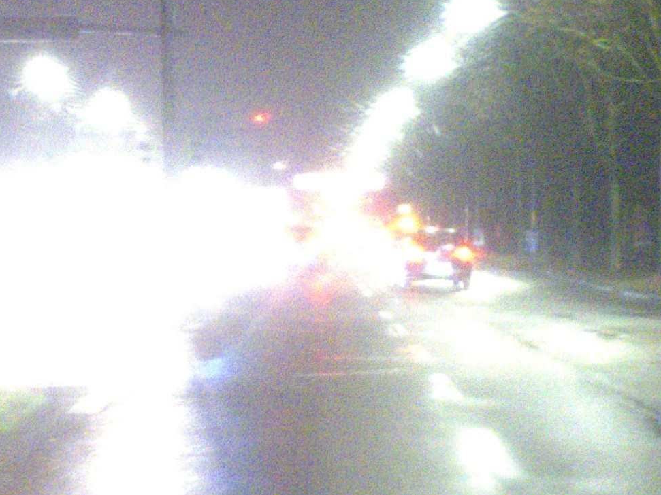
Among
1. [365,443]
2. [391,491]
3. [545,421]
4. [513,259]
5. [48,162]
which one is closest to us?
[391,491]

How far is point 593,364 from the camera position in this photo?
81.9 ft

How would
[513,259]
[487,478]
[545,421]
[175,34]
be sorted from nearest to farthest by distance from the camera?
1. [487,478]
2. [545,421]
3. [175,34]
4. [513,259]

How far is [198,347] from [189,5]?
719 centimetres

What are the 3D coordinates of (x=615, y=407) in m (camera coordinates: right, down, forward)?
(2.45, 1.36, 19.94)

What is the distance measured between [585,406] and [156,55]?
76.8 feet

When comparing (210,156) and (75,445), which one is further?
(210,156)

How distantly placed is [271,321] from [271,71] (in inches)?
176

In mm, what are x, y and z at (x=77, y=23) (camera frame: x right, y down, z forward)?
(-4922, -4338, 45591)

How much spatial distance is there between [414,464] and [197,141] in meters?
27.5

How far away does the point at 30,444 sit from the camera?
50.3ft

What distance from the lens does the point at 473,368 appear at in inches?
962

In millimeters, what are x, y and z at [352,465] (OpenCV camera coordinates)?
(146, 1420, 15287)

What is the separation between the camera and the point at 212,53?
42.1 metres

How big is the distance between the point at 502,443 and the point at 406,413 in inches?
92.2

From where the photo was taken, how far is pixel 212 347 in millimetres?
42343

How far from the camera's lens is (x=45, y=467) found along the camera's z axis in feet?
49.7

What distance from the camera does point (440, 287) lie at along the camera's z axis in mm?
57382

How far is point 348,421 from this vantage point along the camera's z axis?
60.2 ft

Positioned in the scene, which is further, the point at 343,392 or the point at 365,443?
the point at 343,392

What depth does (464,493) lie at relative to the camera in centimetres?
1366

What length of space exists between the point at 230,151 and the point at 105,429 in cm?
2496

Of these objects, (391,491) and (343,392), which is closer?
(391,491)
